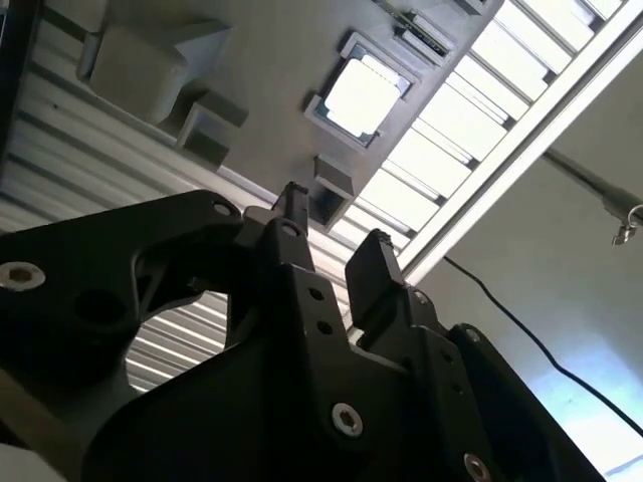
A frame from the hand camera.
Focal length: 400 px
Report the depth value at the cpu at pixel 361,95. [meters] No need to be exact. Digits only. Answer: 0.27
Report the depth value at pixel 293,178. [meters] No need to be exact. Digits only. Answer: 0.32
Report the depth value at pixel 223,414. [meters] No need to be exact. Digits only. Answer: 0.06
Report the depth value at pixel 69,87. [meters] No need to be exact. Digits only. Answer: 0.29
Report the depth value at pixel 587,232. [meters] No need to be exact. Digits only. Answer: 1.34
Report the depth value at pixel 467,174. [meters] No need to be exact. Digits only. Answer: 0.33
